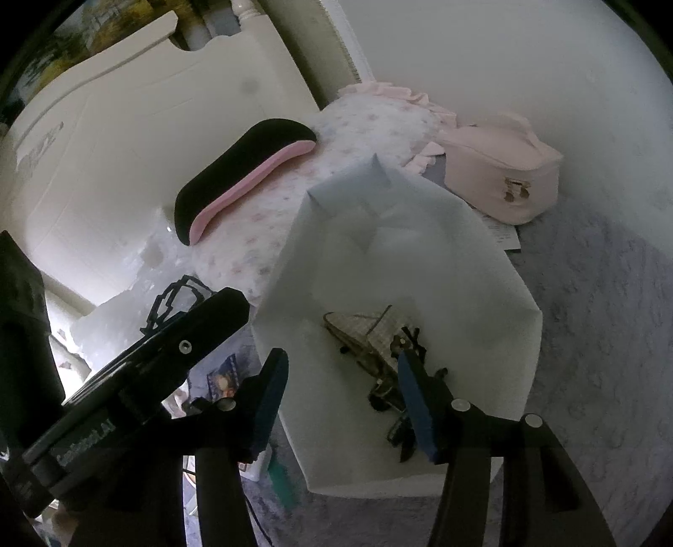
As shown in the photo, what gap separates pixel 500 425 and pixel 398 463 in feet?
0.677

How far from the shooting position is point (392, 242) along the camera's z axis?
1.266ft

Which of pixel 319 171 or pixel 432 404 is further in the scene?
pixel 319 171

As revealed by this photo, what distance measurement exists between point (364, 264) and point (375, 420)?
8.73 inches

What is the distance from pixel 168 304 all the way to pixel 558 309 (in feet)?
2.226

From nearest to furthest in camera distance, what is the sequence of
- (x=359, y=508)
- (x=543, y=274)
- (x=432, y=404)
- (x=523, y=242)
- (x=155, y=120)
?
(x=432, y=404) < (x=359, y=508) < (x=543, y=274) < (x=523, y=242) < (x=155, y=120)

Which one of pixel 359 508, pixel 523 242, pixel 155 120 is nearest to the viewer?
pixel 359 508

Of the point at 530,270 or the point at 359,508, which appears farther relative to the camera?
the point at 530,270

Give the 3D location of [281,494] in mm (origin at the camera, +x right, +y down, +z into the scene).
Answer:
(-79, 260, 246)

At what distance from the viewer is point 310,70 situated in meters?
0.599

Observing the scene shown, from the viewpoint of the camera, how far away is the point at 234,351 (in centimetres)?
40.4

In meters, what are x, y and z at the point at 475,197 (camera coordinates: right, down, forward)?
(0.214, -0.148, 0.365)

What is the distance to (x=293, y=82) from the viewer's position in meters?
0.547

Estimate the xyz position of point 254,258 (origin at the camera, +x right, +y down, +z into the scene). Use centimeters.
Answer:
(-14.5, -5.0, 40.4)

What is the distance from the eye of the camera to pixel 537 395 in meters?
0.212

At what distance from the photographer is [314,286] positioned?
32.2 cm

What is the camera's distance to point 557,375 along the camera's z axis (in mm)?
211

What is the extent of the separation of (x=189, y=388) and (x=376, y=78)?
0.809 m

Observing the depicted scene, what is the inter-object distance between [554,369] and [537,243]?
189 mm

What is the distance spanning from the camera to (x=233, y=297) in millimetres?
103

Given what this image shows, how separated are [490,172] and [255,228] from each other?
392mm

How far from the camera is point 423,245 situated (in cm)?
34.5

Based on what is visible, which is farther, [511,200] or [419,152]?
[419,152]
